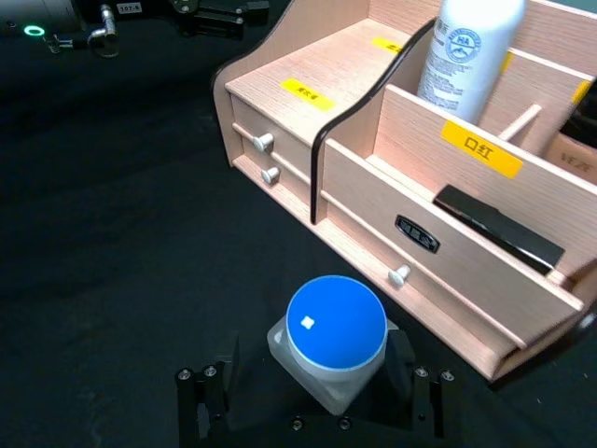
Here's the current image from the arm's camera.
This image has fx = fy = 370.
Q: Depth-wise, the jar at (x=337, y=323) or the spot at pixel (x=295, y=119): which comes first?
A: the jar at (x=337, y=323)
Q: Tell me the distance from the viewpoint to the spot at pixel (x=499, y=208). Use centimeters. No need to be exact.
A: 23 centimeters
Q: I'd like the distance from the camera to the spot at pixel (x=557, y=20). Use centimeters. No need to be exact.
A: 25 centimeters
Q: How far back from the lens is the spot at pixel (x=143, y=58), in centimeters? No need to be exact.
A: 48 centimeters
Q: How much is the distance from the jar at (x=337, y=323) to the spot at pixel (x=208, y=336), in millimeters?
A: 99 millimeters
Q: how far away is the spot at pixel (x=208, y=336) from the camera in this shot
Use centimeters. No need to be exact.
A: 25 centimeters
